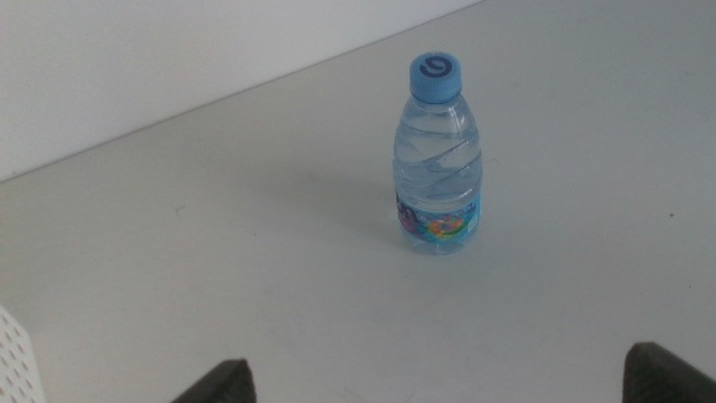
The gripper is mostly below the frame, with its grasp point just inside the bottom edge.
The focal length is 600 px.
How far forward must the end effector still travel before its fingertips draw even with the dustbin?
23.2cm more.

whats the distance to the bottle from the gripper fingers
That's about 29.7cm.

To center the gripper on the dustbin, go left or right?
For the dustbin, it's left.

